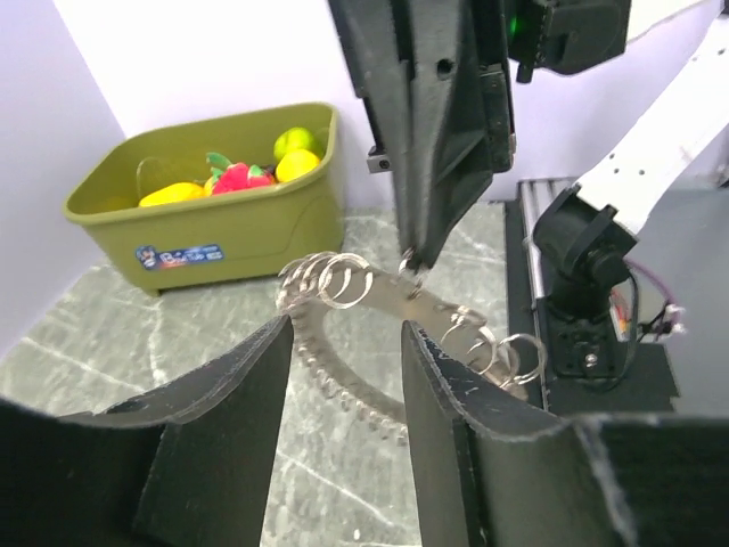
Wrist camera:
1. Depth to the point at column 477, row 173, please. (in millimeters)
That's 221 millimeters.
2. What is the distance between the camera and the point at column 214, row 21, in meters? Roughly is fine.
The depth is 0.67 meters.
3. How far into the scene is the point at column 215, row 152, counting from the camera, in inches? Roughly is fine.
Estimated at 31 inches.
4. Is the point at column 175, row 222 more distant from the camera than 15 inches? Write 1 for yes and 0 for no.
1
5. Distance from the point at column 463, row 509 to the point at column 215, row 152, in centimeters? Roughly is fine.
Straight line: 81 centimeters.
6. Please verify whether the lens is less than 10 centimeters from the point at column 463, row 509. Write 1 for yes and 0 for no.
1
